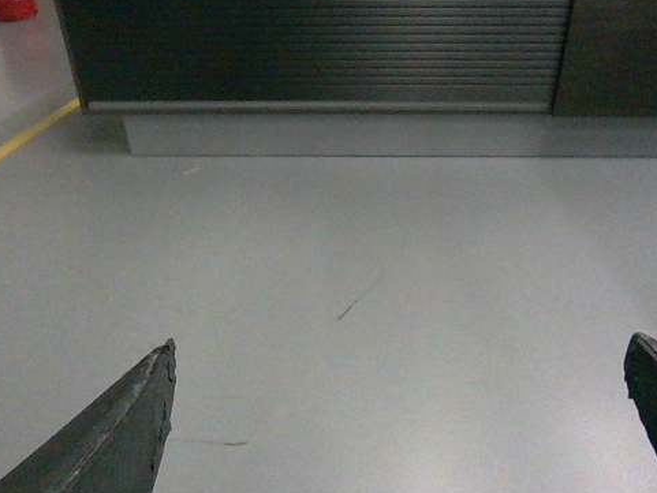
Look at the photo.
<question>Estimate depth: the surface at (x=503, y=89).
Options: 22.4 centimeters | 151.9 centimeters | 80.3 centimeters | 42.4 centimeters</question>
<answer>151.9 centimeters</answer>
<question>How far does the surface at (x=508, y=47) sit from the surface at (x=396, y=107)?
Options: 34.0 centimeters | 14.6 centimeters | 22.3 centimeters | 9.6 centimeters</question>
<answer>34.0 centimeters</answer>
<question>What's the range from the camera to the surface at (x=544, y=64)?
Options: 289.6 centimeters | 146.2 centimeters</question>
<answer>146.2 centimeters</answer>
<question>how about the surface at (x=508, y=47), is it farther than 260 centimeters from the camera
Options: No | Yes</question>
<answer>No</answer>
